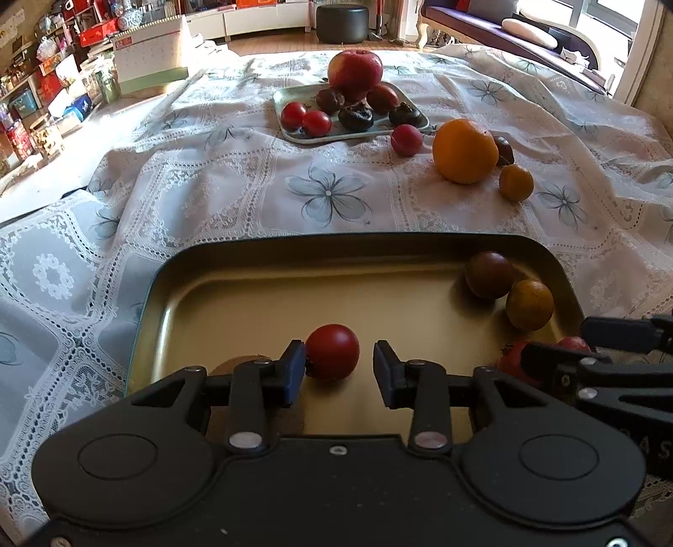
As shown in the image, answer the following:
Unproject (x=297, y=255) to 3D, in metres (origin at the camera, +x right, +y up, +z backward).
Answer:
(-0.030, 0.014, -0.221)

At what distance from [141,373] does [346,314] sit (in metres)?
0.140

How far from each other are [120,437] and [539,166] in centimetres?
42.8

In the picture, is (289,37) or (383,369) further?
(289,37)

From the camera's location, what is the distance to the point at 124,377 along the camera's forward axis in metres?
0.176

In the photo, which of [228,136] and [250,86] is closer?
[228,136]

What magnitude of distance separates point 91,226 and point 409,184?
33.8 cm

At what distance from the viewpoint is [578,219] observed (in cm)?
26.8

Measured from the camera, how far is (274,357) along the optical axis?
19.3cm

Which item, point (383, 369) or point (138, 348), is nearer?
point (383, 369)

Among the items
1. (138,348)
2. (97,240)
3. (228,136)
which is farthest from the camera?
(228,136)

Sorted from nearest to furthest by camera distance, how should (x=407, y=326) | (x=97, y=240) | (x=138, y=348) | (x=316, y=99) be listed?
(x=138, y=348) → (x=407, y=326) → (x=97, y=240) → (x=316, y=99)

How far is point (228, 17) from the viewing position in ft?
5.995

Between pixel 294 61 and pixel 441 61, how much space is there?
12.74 inches

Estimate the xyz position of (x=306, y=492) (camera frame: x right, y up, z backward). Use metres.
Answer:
(-0.006, -0.039, -0.046)

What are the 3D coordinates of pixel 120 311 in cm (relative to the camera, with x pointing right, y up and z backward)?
(-18.0, -3.0, -21.1)

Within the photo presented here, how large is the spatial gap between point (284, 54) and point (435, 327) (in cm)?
69.9

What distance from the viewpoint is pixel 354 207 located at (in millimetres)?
273

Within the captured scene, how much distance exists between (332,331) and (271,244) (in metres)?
0.078

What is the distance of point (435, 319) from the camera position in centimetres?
21.2

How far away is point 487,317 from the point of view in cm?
21.4

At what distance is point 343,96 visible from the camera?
35.9 centimetres

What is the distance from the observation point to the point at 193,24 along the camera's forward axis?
1806 mm
